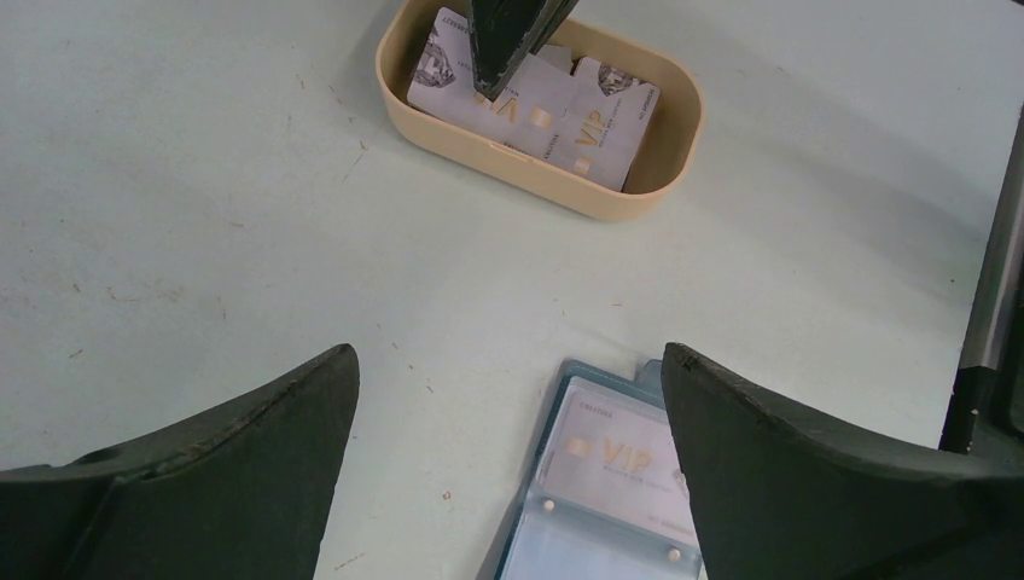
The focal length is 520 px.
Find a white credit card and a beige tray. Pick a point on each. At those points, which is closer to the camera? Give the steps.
White credit card: at (612, 471), depth ≈ 27.3 cm
Beige tray: at (659, 166), depth ≈ 31.4 cm
Depths: 27.3 < 31.4
Closer: white credit card
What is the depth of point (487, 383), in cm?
29.2
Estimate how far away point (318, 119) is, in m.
0.325
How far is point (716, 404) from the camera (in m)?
0.108
